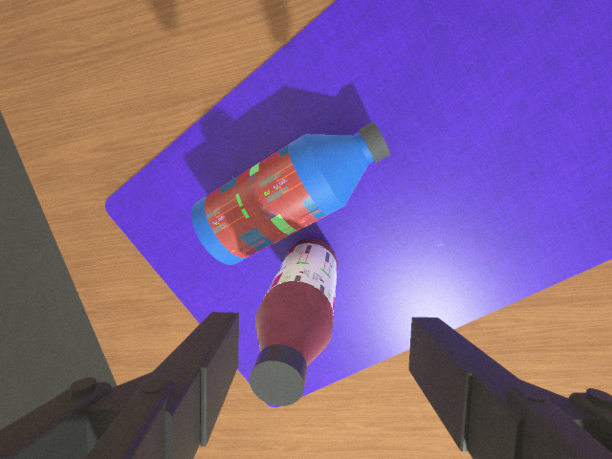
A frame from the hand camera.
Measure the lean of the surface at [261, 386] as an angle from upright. 90 degrees
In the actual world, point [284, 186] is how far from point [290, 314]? 9.4 centimeters
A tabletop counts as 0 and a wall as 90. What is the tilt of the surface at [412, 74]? 0 degrees
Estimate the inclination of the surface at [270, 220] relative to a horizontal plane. 18 degrees
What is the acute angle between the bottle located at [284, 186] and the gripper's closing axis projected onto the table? 32 degrees
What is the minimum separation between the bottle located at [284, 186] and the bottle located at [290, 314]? 1.7 centimeters
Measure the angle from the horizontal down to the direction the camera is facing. 72 degrees
